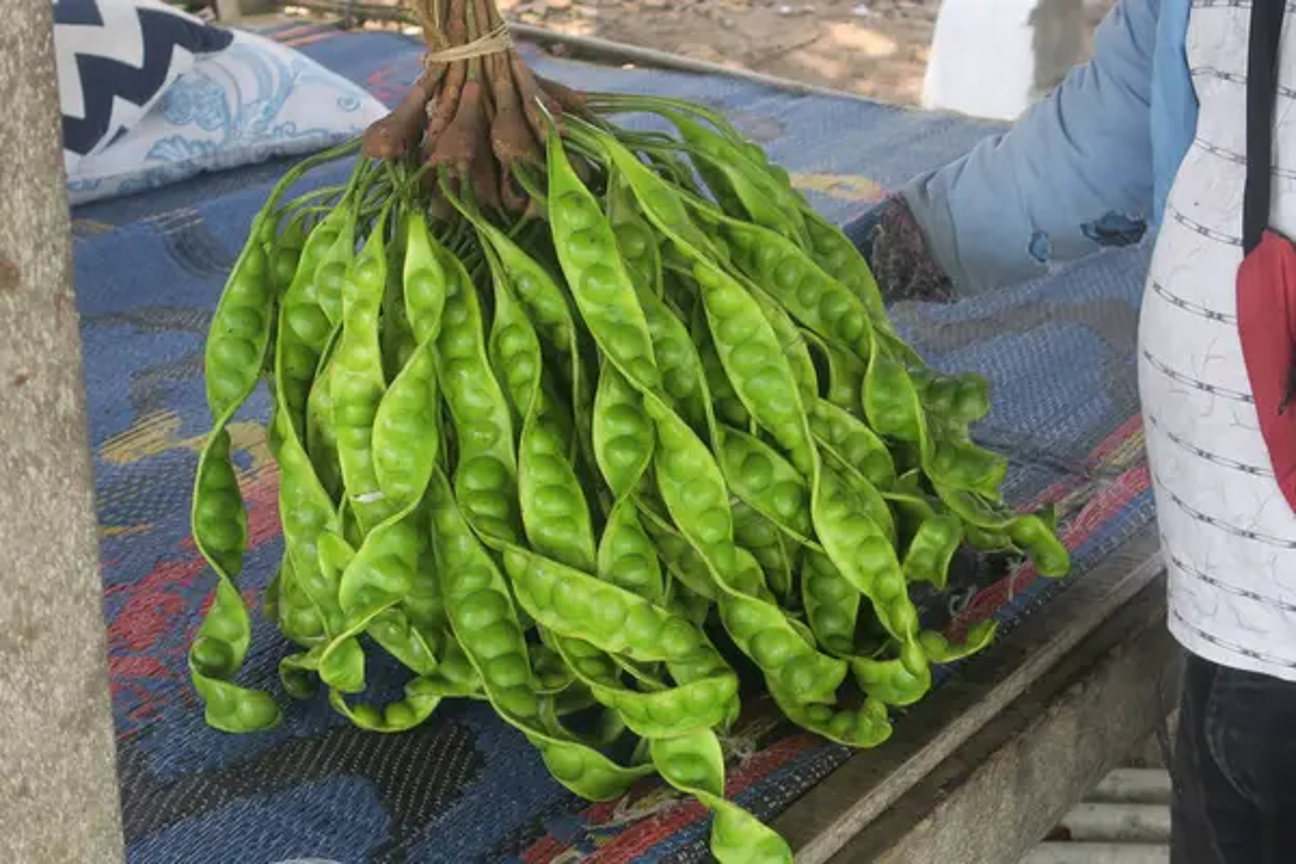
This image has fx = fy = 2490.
In the real world, how wide is the bundle of petai pods (centimeters)?
Answer:
The physical width of the bundle of petai pods comes out to 49 centimeters.
What is the distance between the camera and the bundle of petai pods (centimeters)?
Answer:
The distance between the lens and the bundle of petai pods is 137 centimeters.
Estimate the camera's range to the white pillow near <230, 119>. In centimeters, please.
Answer:
The white pillow near <230, 119> lies at roughly 267 centimeters from the camera.
